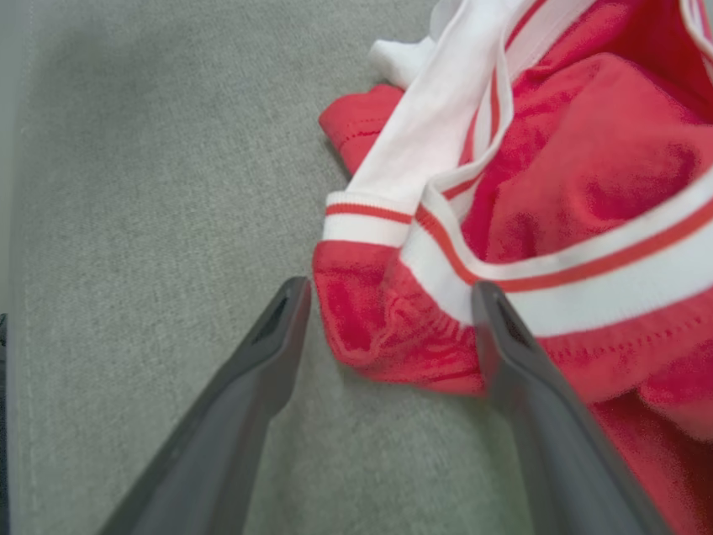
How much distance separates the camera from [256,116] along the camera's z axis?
6.22 inches

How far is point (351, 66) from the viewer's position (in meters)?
0.171

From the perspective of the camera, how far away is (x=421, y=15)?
190mm

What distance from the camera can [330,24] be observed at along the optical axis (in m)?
0.186

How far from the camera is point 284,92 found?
0.164m

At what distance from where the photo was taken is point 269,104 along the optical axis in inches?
6.34

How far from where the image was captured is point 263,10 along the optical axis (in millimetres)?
189

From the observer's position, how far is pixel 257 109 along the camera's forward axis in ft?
0.525
